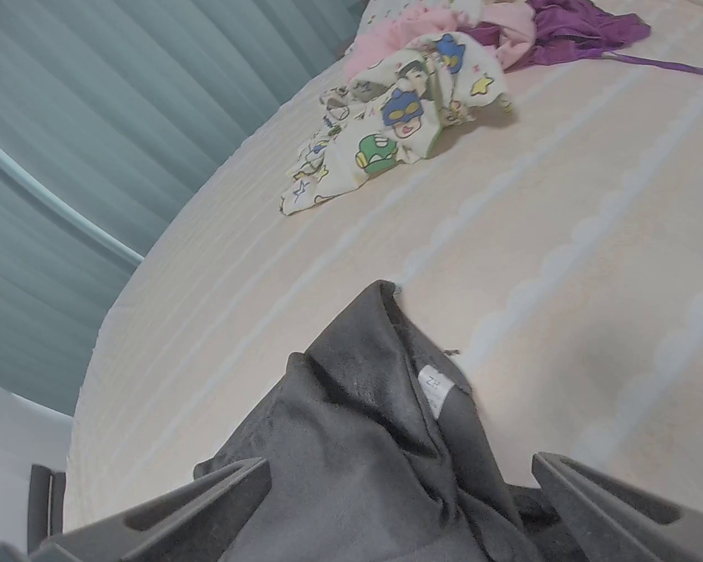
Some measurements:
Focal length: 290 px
### Relative to the camera, is the point at (612, 438) farther off than the point at (276, 439)?
no

### Relative to the camera, is the point at (142, 453) farther off than the point at (187, 454)?
yes

### Relative to the camera, is the point at (133, 269) farther off than the point at (407, 243)?
yes

### Is the point at (316, 394) less than 5 inches out from the lens?
no

